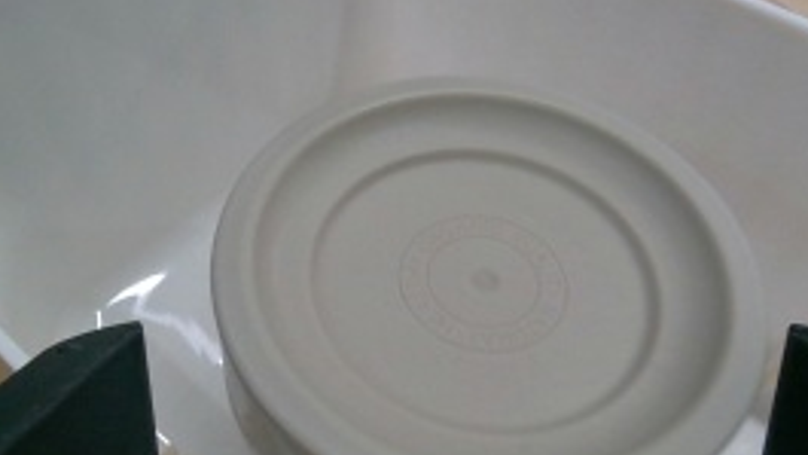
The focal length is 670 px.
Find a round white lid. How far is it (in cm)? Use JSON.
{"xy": [486, 285], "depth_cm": 10.0}
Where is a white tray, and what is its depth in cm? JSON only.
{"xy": [111, 65], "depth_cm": 15.4}
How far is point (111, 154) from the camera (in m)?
0.167
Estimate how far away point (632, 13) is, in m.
0.155
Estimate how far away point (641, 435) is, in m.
0.083
